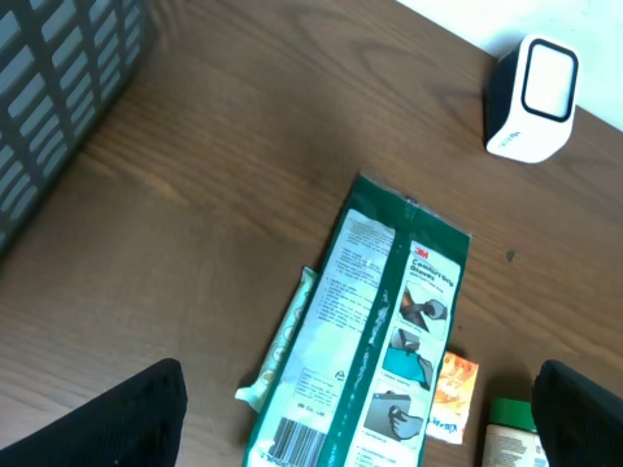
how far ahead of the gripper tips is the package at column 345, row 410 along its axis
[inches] ~6.5 in
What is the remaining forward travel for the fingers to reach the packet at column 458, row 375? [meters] ~0.223 m
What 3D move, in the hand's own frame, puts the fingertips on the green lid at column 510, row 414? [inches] 5.5 in right; 9.5 in down; 7.8 in forward
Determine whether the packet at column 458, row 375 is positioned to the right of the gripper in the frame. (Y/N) Y
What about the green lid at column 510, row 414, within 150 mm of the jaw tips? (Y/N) N
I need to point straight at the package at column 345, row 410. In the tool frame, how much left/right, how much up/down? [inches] 0.3 in left; 7.7 in down
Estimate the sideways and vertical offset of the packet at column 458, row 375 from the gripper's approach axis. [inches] 3.8 in right; 8.6 in down
